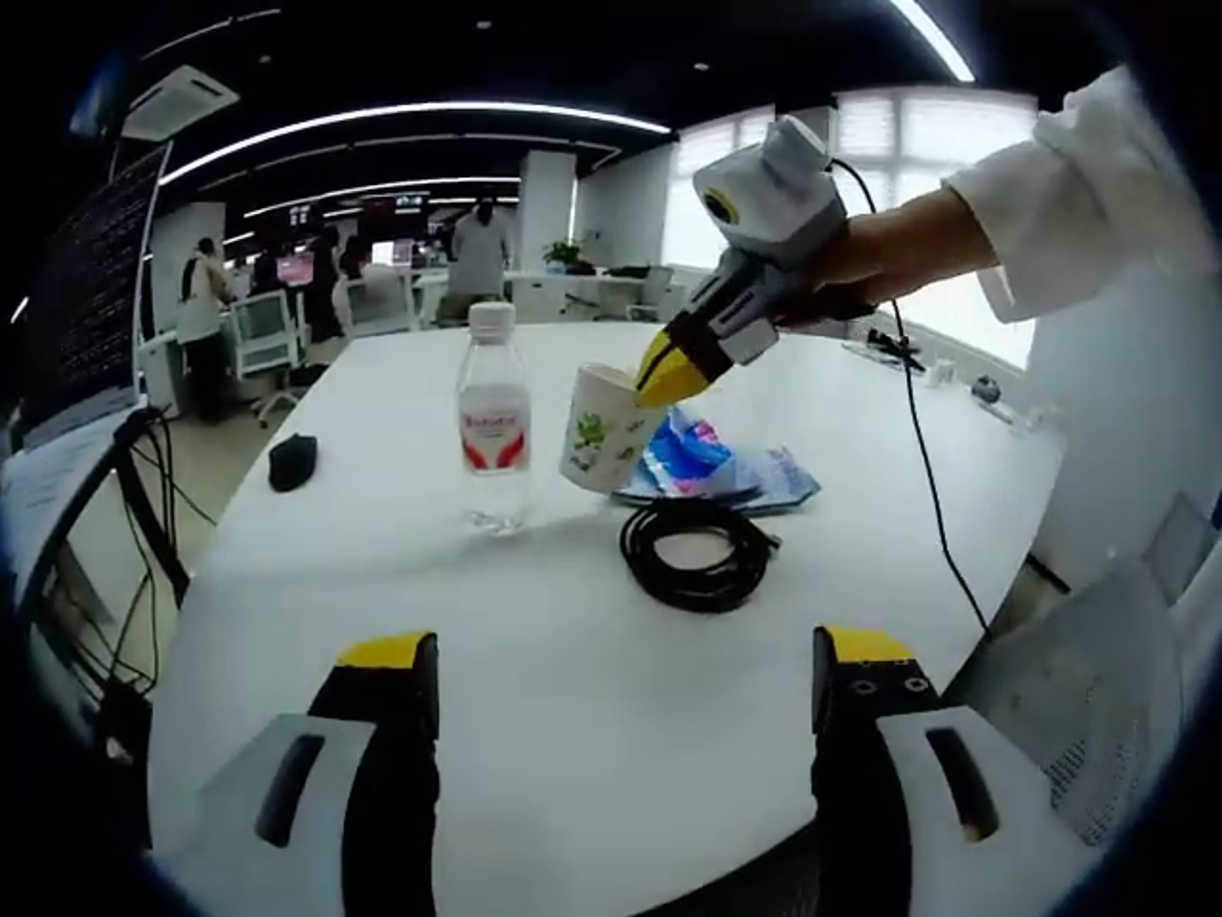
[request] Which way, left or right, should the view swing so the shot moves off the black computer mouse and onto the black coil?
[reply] right
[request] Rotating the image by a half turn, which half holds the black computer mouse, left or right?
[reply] right
